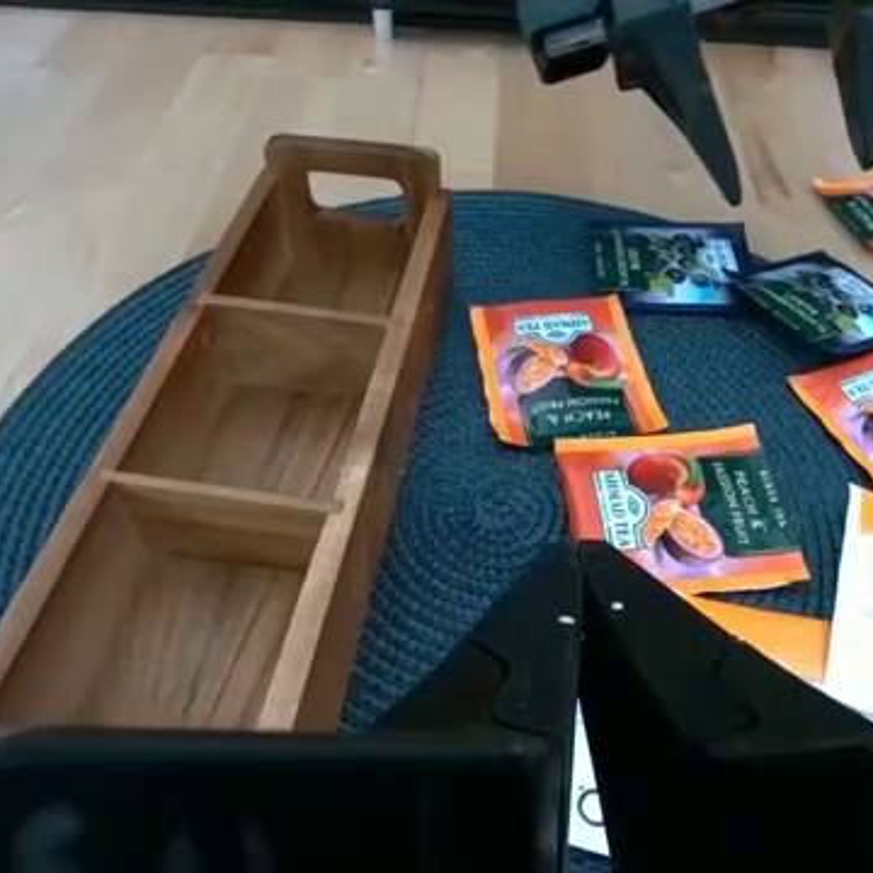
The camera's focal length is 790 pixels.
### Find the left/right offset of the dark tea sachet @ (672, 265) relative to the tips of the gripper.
6.8 centimeters right

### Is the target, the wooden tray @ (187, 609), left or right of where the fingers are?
left

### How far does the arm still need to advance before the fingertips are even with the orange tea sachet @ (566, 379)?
20.2 centimeters

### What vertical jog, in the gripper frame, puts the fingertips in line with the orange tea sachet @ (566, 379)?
2.6 centimeters down

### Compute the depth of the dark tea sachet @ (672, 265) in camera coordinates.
35.6 centimeters

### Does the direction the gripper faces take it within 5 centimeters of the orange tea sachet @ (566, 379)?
yep

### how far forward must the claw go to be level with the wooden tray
10.4 centimeters

